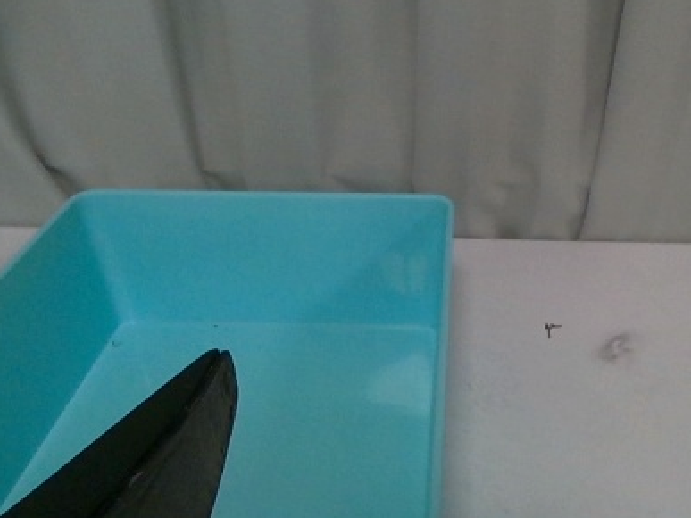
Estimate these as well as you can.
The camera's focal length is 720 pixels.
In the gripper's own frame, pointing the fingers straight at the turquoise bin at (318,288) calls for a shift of 9.5 centimeters to the left and 21.9 centimeters down.
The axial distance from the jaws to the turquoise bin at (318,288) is 31.0 centimeters.
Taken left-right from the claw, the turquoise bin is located 9.5 centimeters to the left.
